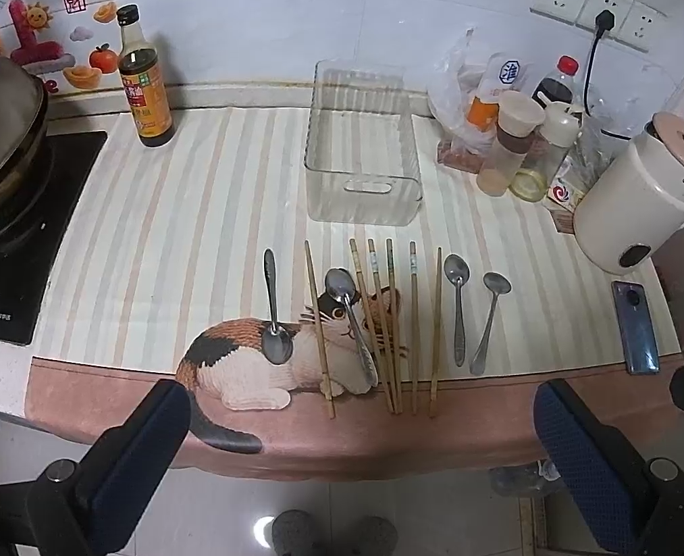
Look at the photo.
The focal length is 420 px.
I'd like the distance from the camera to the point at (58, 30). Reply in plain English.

Roughly 0.480 m from the viewpoint.

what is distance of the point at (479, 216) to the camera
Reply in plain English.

I'd estimate 0.594 m.

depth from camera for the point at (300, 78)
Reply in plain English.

About 0.634 m.

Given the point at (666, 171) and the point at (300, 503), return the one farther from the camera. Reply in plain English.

My answer is the point at (300, 503).

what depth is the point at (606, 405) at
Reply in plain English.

That's 0.456 m.

